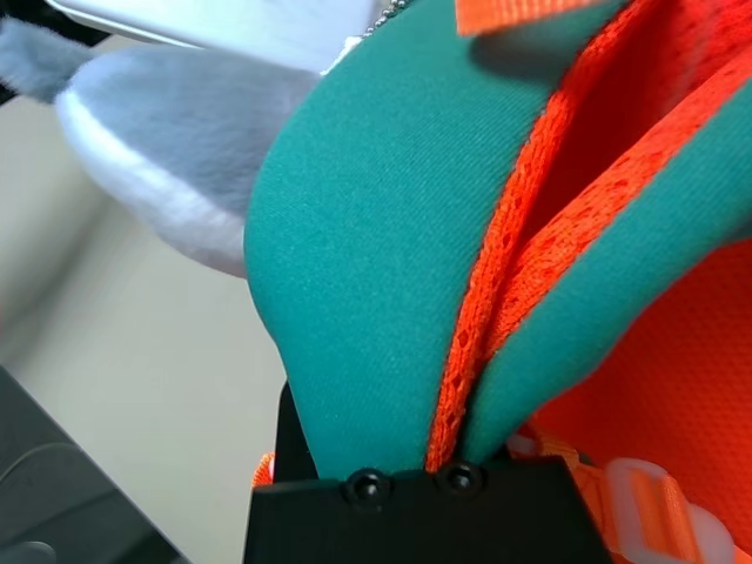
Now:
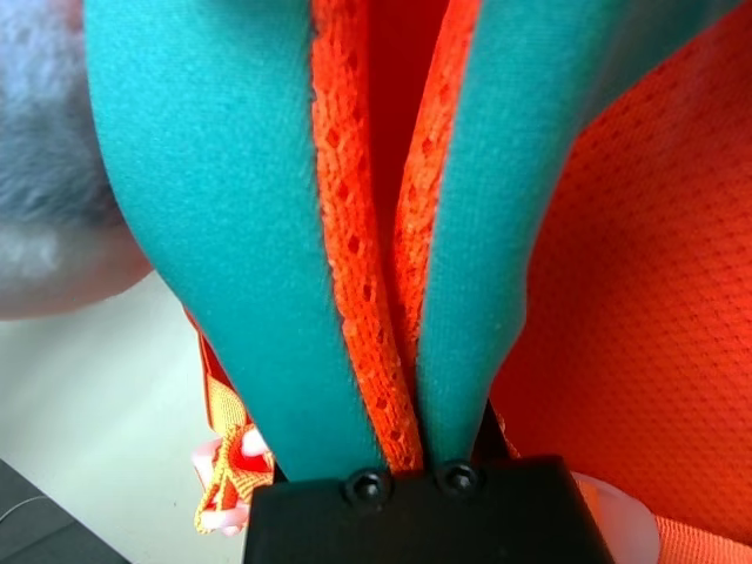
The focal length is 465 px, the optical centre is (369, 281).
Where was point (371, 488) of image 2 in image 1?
on the gripper
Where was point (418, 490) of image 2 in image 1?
on the gripper
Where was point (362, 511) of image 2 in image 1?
on the gripper
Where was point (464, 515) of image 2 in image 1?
on the gripper
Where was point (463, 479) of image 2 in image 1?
on the gripper
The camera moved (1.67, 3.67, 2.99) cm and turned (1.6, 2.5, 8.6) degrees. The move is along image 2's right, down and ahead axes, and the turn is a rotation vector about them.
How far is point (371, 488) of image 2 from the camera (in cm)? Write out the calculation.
Match in image 1: it moves with the camera, so can't triangulate
Depth by eye ≈ 7.2 cm
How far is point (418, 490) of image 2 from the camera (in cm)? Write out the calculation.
Match in image 1: it moves with the camera, so can't triangulate
Depth by eye ≈ 7.0 cm
